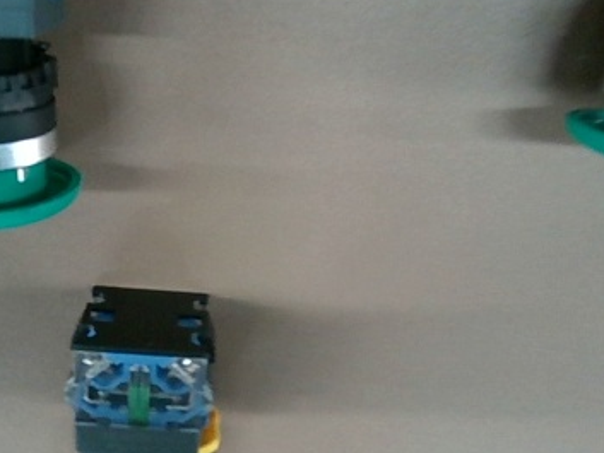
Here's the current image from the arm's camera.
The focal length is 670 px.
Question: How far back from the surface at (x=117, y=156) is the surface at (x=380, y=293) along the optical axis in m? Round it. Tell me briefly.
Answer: 0.03 m farther.

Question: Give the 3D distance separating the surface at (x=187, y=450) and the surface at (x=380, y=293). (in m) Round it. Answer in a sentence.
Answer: My estimate is 0.07 m.

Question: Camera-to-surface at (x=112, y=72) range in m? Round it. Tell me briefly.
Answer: 0.15 m from the camera.

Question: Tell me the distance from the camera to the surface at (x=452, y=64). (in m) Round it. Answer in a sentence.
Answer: It's 0.16 m away.

